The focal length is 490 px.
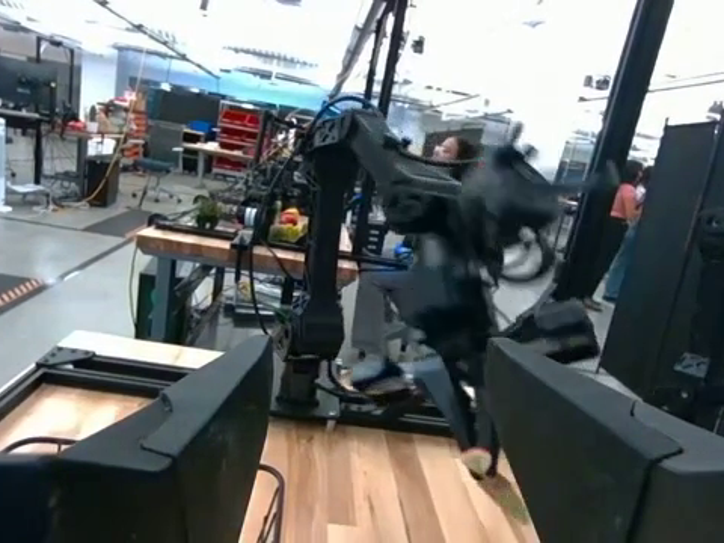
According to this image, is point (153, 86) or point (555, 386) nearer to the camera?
point (555, 386)

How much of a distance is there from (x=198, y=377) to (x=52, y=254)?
440.0cm

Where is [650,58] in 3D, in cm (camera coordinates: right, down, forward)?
(36.1, -26.7, 62.1)

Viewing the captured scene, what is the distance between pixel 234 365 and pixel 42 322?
3.149 meters

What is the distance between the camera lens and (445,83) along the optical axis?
15.530ft

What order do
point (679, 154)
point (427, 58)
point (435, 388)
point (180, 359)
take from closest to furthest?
point (435, 388), point (180, 359), point (679, 154), point (427, 58)

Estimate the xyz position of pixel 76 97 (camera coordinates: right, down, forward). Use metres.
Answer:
(-2.939, -1.788, 4.882)

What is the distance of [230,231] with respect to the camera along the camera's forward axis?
6.022 feet

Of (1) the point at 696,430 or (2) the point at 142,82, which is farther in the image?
(2) the point at 142,82

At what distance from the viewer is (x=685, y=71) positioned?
3.761m

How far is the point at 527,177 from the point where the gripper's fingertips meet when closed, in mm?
328

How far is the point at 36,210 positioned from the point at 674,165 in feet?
18.217

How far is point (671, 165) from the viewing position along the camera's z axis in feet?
9.850

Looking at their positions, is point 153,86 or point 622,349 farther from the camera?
point 153,86

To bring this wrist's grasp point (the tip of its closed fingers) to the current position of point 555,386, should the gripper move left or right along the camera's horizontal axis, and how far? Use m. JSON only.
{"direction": "right", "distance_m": 0.026}

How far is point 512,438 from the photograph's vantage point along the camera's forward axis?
9.4 cm

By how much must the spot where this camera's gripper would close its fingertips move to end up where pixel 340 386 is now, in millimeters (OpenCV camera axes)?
(-40, 156, 634)

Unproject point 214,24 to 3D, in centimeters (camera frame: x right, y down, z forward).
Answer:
(-147.0, -245.6, 480.5)

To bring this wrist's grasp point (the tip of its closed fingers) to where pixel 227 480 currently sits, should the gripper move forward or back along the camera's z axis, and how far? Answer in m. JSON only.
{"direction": "back", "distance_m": 0.037}

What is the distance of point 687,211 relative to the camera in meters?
2.790

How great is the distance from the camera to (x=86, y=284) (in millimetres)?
3285

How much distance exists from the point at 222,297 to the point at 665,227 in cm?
263.6

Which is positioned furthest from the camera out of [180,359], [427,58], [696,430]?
[427,58]

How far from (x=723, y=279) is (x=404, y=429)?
0.511 meters

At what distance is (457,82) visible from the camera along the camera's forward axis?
15.461ft

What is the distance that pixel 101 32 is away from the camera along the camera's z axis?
4809mm

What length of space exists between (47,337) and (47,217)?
2.780 metres
